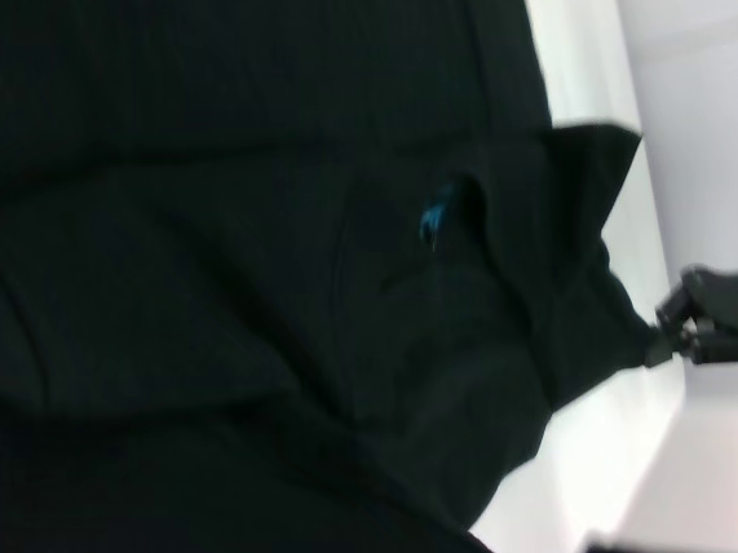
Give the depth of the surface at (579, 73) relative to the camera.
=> ~62.4 centimeters
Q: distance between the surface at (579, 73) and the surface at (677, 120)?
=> ~23.9 centimeters
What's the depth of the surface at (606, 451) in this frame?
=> ~54.8 centimeters
